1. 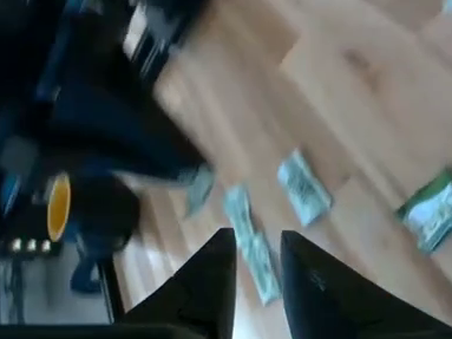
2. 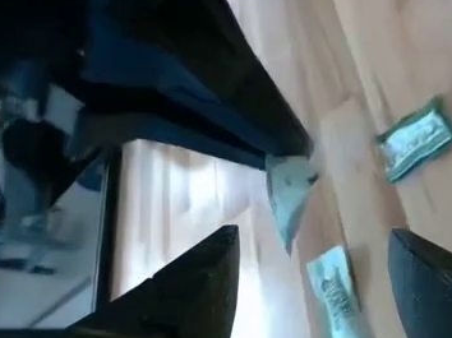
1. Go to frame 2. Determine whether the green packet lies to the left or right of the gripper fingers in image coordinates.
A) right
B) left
A)
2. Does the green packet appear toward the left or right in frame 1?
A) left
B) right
B)
